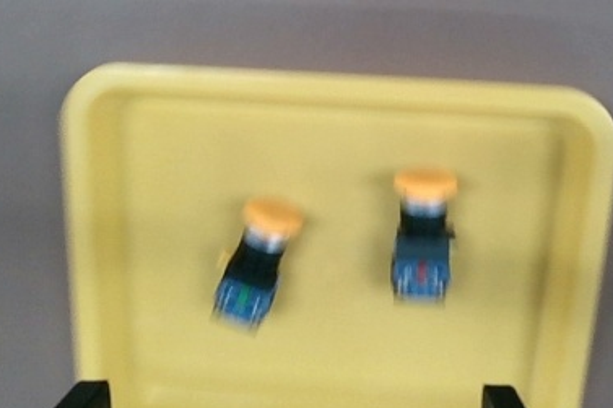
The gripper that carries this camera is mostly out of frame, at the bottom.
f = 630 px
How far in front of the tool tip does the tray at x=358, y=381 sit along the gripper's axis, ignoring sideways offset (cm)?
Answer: 26.4 cm
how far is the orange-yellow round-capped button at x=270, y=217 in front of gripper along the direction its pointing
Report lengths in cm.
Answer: 24.7 cm
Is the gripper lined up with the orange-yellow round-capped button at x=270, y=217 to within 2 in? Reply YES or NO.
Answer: YES
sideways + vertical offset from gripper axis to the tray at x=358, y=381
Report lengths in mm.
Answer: right 22 mm and down 118 mm
